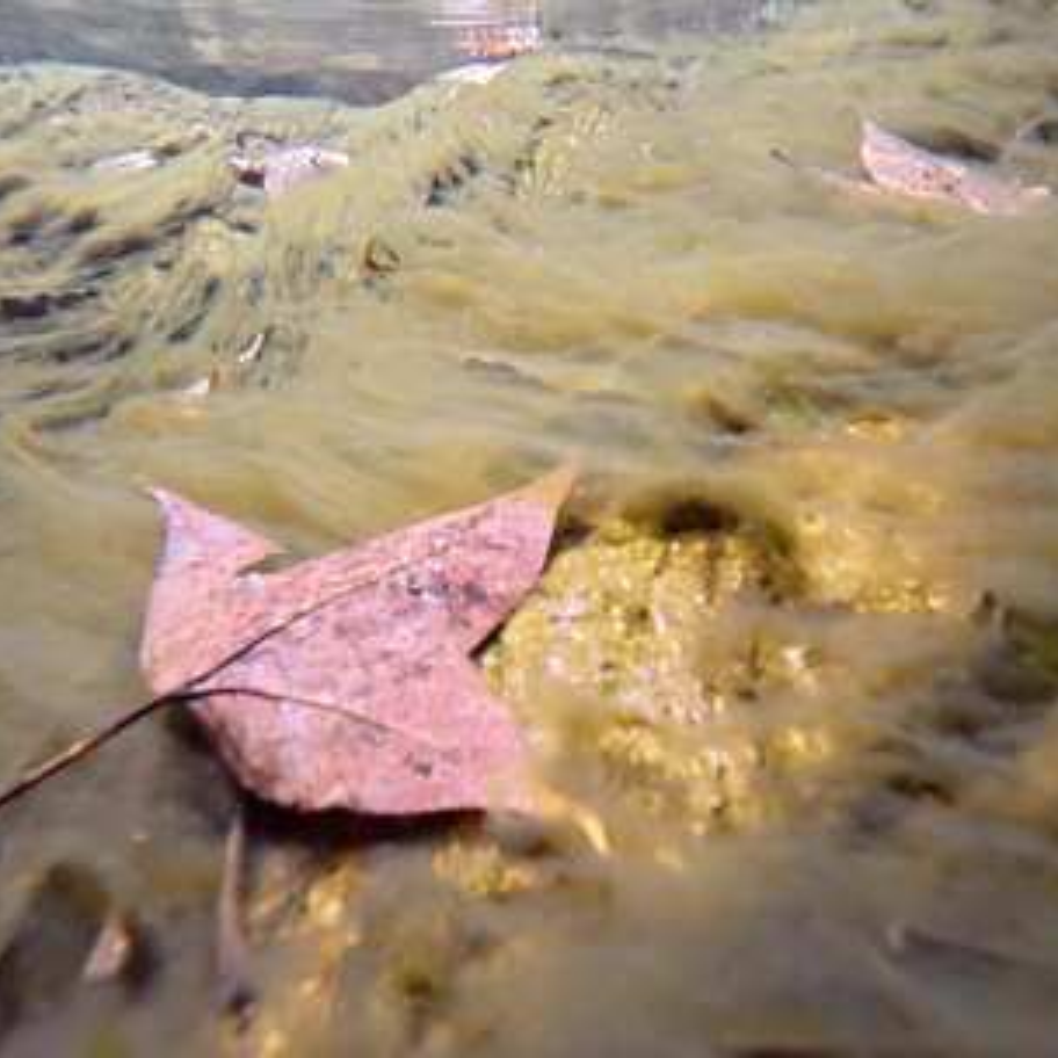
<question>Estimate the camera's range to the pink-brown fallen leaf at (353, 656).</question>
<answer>roughly 0.188 m</answer>
